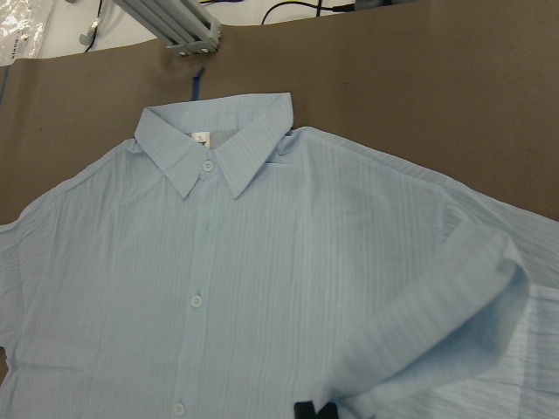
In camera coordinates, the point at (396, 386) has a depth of 20.7 centimeters.
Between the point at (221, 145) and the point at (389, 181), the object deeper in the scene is the point at (221, 145).
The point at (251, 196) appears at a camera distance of 42.5 centimeters.
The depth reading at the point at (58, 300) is 51.0 centimeters.
